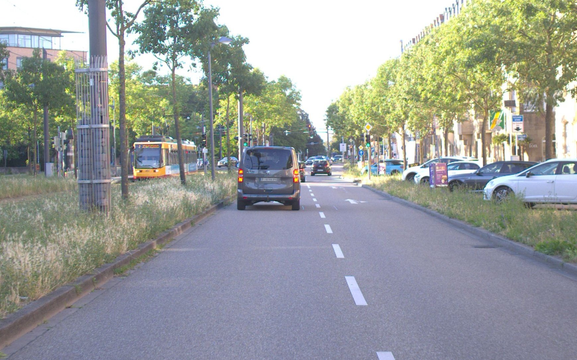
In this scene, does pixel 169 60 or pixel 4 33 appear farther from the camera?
pixel 4 33

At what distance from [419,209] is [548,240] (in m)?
15.3

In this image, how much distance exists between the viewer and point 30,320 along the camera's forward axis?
9.83 meters

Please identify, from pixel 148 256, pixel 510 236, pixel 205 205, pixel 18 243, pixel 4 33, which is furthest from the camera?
pixel 4 33

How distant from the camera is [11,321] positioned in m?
9.63

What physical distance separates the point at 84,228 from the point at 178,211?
6.64 m

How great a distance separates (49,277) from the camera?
11.4 m

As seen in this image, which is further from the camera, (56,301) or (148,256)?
(148,256)

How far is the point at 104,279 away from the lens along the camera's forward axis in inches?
529

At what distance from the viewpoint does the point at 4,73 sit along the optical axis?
51.4m

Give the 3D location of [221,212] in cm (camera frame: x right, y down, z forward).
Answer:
(-181, 88, 3095)

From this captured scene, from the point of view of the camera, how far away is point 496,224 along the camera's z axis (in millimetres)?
23749

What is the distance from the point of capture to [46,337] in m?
9.74

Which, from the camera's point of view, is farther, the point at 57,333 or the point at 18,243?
the point at 18,243

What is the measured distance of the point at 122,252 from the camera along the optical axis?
15803 mm

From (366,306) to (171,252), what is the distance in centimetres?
704

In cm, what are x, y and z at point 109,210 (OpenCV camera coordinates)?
(-296, 50, 1880)

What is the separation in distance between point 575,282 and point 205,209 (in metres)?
14.4

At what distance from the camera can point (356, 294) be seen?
12845 millimetres

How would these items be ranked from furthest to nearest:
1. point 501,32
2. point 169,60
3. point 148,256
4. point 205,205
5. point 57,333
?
point 169,60 > point 501,32 > point 205,205 > point 148,256 > point 57,333

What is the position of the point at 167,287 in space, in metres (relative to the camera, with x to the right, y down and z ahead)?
(-1.42, 1.26, 13.44)

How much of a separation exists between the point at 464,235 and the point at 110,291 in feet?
40.1

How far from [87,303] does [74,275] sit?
632mm
